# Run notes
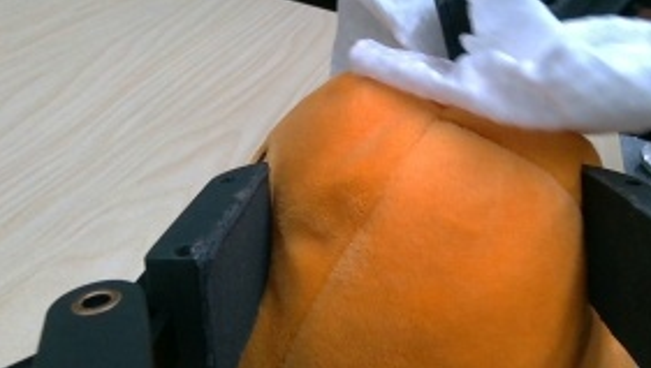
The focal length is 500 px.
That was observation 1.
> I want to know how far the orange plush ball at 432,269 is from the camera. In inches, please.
3.2
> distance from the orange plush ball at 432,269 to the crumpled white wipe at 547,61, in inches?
1.9
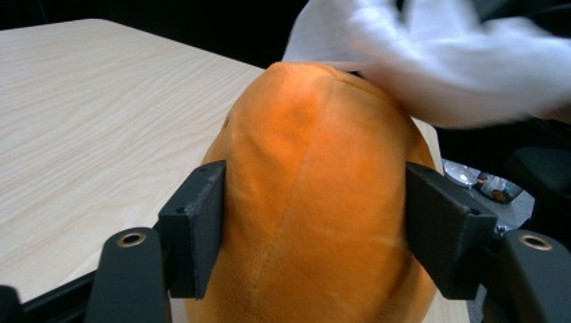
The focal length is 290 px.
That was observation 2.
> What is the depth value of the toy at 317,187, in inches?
3.2
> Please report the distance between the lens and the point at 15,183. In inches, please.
7.9
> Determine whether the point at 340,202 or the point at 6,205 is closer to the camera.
point at 340,202
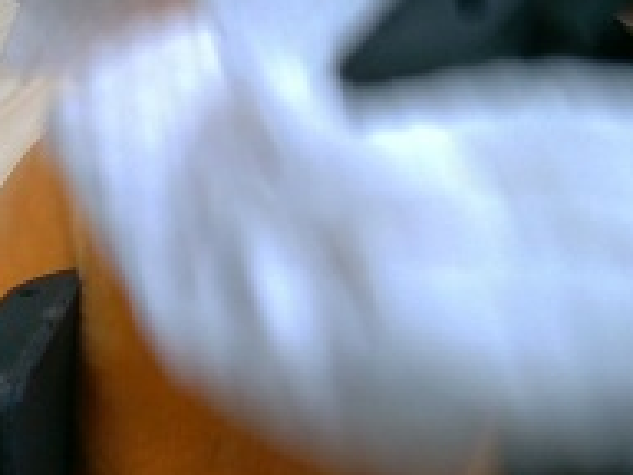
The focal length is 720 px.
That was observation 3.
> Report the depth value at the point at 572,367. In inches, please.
2.7
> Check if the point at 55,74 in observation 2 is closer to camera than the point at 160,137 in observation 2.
no
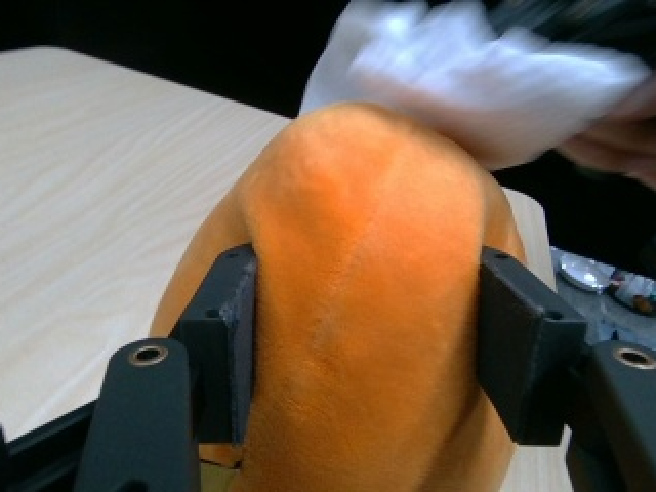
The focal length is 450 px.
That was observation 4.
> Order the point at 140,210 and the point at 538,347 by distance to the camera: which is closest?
point at 538,347
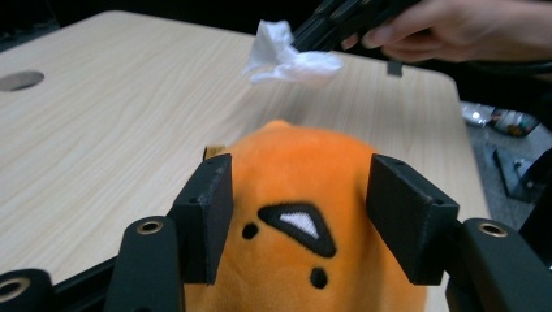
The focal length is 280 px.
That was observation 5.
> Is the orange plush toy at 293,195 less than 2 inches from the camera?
no
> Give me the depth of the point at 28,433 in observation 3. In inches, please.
2.7
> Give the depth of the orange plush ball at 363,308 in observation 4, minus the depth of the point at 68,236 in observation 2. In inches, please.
-3.7
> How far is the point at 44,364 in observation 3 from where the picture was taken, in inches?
2.9
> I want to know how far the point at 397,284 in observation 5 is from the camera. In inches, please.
3.8
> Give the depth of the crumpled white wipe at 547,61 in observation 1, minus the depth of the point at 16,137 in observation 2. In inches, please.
-5.7
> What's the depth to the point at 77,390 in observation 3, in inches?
3.4
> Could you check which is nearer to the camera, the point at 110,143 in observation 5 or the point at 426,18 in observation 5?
point at 426,18 in observation 5
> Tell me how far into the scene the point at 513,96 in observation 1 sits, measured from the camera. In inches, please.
3.9
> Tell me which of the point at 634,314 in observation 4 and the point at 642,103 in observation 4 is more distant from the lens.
point at 634,314 in observation 4
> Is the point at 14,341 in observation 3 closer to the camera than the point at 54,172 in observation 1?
yes
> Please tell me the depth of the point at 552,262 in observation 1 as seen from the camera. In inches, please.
3.2
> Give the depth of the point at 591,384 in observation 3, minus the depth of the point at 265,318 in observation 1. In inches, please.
-0.9
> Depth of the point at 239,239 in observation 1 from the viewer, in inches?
3.2
